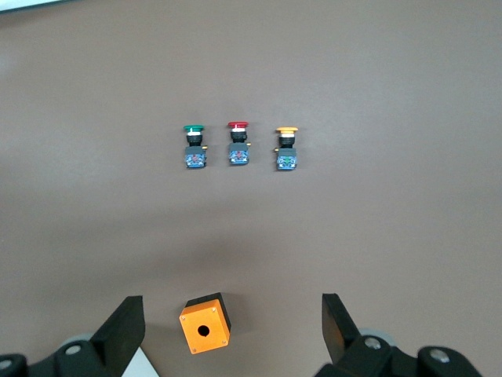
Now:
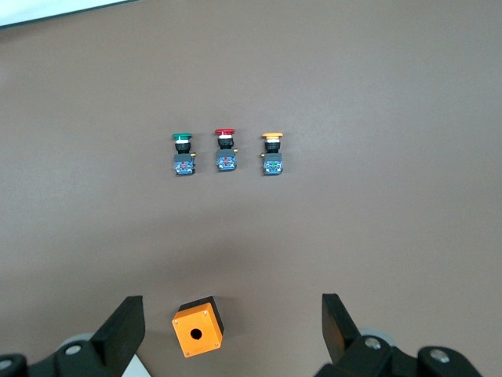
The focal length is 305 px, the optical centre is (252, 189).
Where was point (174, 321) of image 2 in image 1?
[181, 317]
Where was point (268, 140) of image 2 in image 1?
[283, 134]
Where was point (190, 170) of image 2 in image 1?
[201, 164]
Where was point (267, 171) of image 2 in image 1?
[281, 166]
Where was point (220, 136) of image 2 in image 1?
[233, 129]
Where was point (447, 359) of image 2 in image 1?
on the gripper
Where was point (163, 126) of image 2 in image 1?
[174, 118]
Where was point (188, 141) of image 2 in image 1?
[200, 134]
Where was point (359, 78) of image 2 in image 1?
[378, 72]
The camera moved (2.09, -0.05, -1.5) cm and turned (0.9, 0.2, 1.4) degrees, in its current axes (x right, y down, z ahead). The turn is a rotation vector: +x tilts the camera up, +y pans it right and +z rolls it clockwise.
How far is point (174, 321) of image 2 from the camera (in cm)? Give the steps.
In image 1: (181, 317)
Lens distortion: small
Without the rotation = (181, 317) rotated by (-0.9, -0.2, -1.4) degrees = (183, 325)
Shift in x = 183 − 174 = 9 px, too small to triangulate
Depth ≈ 56.2 cm
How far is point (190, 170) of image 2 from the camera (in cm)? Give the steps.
In image 1: (201, 164)
Lens distortion: small
Without the rotation = (201, 164) rotated by (-0.9, -0.2, -1.4) degrees = (199, 170)
Shift in x = 199 − 190 = 9 px, too small to triangulate
Depth ≈ 57.1 cm
